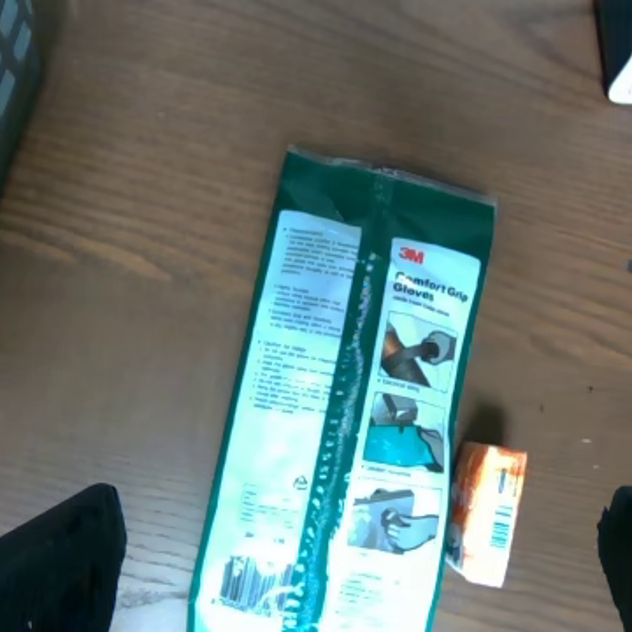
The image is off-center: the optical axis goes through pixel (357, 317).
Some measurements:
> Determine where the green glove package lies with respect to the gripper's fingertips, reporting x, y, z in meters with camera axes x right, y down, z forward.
(-0.013, 0.057, 0.218)
